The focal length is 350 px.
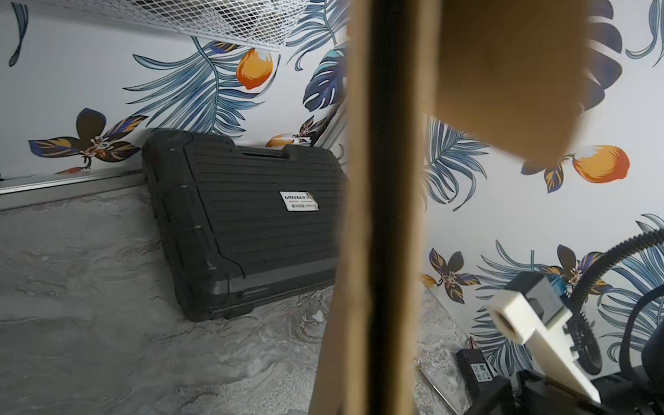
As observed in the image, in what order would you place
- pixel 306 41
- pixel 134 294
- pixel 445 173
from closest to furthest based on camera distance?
pixel 134 294 → pixel 306 41 → pixel 445 173

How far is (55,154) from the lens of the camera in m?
0.496

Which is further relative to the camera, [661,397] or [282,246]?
[282,246]

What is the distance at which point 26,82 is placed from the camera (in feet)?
1.327

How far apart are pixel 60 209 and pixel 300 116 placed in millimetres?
481

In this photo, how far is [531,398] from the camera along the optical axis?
265mm

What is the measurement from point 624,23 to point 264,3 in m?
0.622

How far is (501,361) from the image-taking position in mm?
806

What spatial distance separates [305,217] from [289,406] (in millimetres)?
258

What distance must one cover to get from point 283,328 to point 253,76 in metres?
0.394

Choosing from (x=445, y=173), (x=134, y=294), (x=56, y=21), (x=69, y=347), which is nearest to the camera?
(x=56, y=21)

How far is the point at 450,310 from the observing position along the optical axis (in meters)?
0.867

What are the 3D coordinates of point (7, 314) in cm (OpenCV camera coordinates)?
(-31.1, 9.5, 40.0)

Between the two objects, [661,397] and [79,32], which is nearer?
[661,397]

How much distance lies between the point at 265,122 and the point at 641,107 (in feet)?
2.369

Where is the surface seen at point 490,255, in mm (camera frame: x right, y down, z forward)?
(363, 102, 768)

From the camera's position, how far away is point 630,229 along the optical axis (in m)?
0.588

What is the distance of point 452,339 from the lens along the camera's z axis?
0.737 m

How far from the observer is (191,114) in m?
0.605

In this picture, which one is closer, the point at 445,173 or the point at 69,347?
the point at 69,347

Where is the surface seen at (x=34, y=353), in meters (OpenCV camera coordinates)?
(-0.279, 0.128, 0.391)

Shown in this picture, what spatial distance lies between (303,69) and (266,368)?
0.500 meters

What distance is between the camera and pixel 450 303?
2.821 ft
